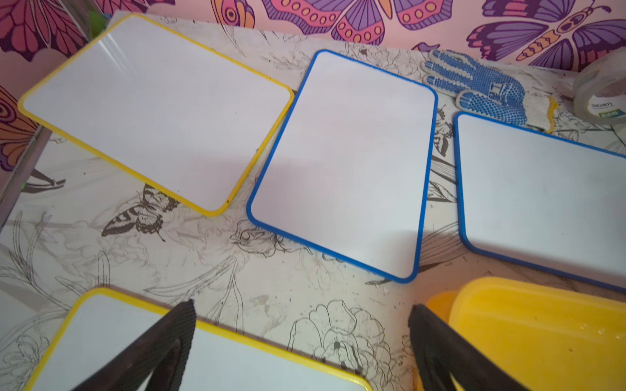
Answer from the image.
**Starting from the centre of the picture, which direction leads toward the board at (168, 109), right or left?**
Left.

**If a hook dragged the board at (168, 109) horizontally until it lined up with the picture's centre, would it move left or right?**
Right.

